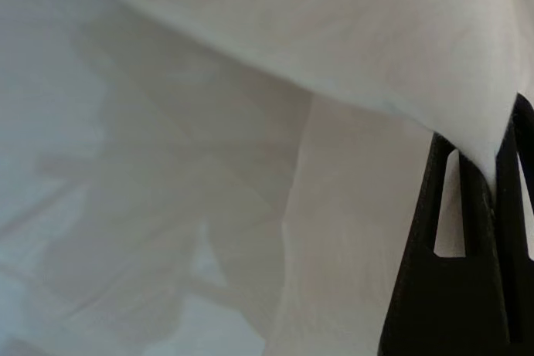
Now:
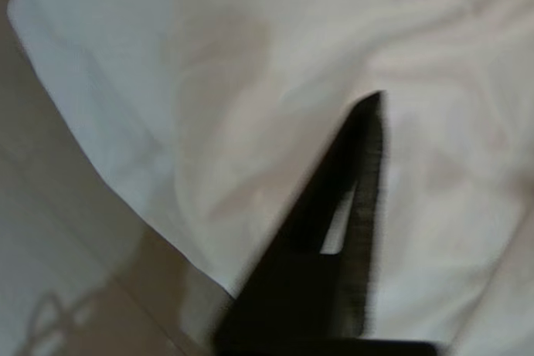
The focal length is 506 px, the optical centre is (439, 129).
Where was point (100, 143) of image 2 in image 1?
out of view
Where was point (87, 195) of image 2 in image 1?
out of view
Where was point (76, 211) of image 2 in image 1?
out of view
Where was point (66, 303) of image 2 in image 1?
out of view
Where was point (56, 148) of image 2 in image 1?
out of view
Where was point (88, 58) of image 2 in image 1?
out of view
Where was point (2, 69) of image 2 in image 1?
out of view
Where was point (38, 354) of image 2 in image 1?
out of view
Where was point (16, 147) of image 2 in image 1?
out of view
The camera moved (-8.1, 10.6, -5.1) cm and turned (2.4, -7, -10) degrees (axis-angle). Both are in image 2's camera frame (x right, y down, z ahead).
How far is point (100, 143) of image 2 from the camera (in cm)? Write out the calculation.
Same point in image 1: out of view, so can't triangulate
Depth by eye: about 56.2 cm
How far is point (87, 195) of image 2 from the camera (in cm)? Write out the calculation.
Same point in image 1: out of view, so can't triangulate
Depth by eye: about 79.5 cm
